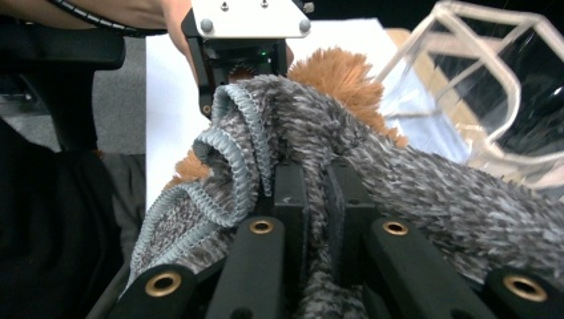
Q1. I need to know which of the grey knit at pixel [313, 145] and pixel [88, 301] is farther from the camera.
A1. Pixel [88, 301]

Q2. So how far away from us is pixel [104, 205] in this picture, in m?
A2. 0.425 metres

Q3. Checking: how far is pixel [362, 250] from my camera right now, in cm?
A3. 7.6 centimetres

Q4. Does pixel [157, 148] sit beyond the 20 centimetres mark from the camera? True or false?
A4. True

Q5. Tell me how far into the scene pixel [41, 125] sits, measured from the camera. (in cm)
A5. 118.3 centimetres

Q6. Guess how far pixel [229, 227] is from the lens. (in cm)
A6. 9.2 centimetres

